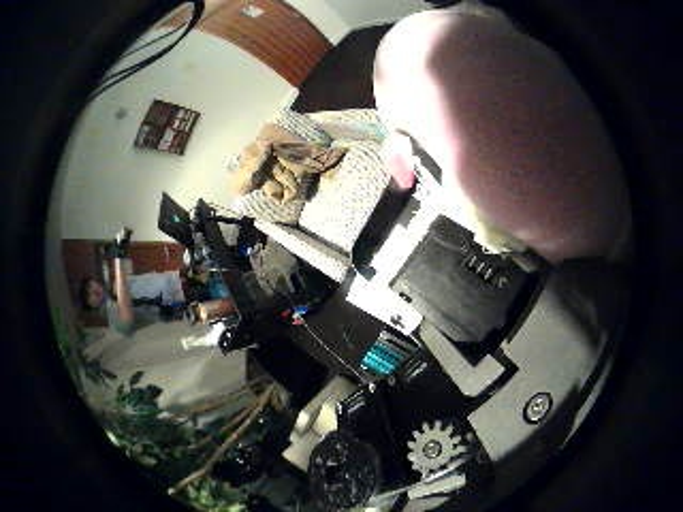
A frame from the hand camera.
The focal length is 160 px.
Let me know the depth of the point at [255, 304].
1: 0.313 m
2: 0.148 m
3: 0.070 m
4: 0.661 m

4

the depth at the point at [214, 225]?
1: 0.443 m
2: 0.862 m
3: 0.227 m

2

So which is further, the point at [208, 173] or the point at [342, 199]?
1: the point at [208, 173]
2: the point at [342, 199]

1

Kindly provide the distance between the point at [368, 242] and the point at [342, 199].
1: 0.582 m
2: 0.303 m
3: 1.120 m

1

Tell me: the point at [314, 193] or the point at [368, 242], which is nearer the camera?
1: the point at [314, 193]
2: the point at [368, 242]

2

